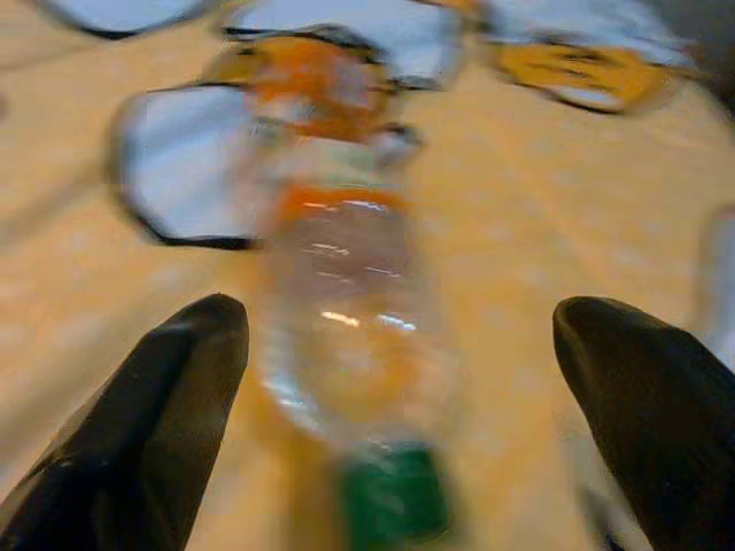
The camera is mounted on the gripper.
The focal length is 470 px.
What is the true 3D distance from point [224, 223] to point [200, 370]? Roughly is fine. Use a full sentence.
The 3D distance between point [224, 223] and point [200, 370] comes to 0.12 m.
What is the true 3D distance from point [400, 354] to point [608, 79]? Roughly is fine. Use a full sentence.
The 3D distance between point [400, 354] and point [608, 79] comes to 0.33 m.
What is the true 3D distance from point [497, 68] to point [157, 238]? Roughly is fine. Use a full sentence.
The 3D distance between point [497, 68] and point [157, 238] comes to 0.28 m.
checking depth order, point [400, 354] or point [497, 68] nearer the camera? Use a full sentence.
Measured from the camera, the closer of point [400, 354] and point [497, 68] is point [400, 354].
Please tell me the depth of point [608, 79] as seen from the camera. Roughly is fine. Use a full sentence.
The image puts point [608, 79] at a depth of 0.37 m.
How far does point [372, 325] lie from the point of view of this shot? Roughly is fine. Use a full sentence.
The camera is separated from point [372, 325] by 0.14 m.
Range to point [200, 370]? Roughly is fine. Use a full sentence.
Point [200, 370] lies at roughly 0.08 m from the camera.
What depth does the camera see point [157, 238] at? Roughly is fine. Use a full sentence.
From where the picture was taken, point [157, 238] is about 0.18 m away.
